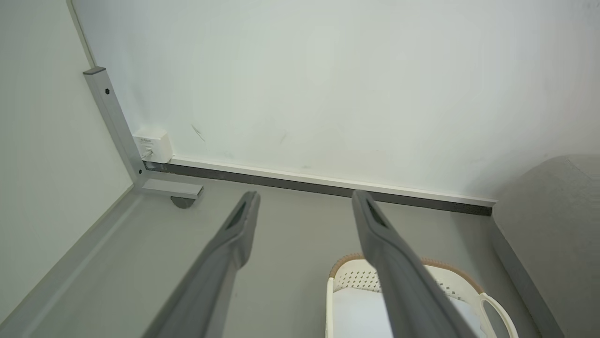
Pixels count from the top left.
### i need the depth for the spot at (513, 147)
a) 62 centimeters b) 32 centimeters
a

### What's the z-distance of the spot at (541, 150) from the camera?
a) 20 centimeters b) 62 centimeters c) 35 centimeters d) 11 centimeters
b

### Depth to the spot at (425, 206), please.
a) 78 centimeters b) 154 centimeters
a

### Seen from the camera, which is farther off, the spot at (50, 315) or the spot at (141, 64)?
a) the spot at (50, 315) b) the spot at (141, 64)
b

